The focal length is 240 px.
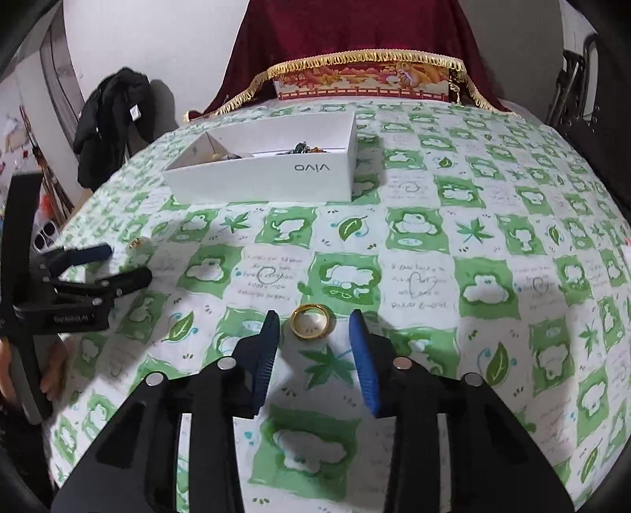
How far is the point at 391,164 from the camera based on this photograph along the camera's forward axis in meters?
0.21

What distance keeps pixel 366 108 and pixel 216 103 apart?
1.373 ft

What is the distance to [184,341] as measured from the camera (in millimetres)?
130

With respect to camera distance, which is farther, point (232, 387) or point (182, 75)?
point (182, 75)

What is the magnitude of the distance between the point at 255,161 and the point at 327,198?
2.56 inches

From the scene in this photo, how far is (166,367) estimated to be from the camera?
0.12m

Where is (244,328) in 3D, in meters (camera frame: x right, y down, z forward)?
(-0.040, 0.041, 0.132)

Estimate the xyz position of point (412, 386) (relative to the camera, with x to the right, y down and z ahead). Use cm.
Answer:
(3.1, 4.0, 6.3)

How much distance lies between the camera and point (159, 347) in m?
0.13

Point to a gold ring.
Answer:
[311, 322]

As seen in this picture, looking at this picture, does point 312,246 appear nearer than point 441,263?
No

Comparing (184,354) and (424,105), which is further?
(424,105)

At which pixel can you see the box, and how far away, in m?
(256, 177), 0.188 m

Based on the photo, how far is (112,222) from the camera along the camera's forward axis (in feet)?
0.81

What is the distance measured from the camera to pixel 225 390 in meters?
0.07

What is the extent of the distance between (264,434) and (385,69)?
1.874 feet

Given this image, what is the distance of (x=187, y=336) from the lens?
132 millimetres

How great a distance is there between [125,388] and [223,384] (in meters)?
0.12

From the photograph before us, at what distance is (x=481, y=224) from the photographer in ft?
0.49
